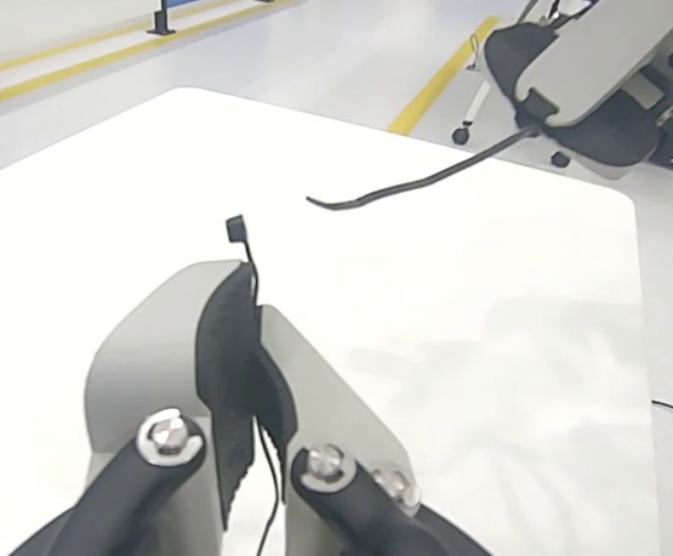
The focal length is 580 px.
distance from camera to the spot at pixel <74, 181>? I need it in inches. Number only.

21.3

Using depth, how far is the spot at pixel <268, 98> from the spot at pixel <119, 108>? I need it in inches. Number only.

26.6

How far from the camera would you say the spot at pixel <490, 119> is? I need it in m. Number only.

2.642

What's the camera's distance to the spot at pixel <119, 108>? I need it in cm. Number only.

235.2

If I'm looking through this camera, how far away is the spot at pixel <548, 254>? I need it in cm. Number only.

54.8

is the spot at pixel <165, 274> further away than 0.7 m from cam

no

